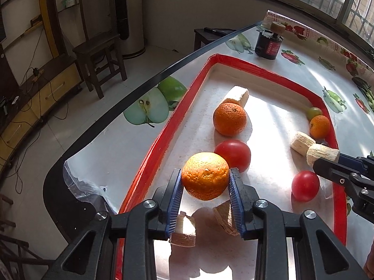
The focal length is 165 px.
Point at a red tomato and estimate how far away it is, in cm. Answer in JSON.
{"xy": [233, 154], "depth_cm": 13.9}
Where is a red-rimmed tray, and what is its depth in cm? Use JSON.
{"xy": [170, 126], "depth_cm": 14.7}
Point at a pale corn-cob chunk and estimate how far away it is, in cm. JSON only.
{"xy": [236, 95], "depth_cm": 18.4}
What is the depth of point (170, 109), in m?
0.198
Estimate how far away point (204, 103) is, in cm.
20.8
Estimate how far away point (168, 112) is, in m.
0.195
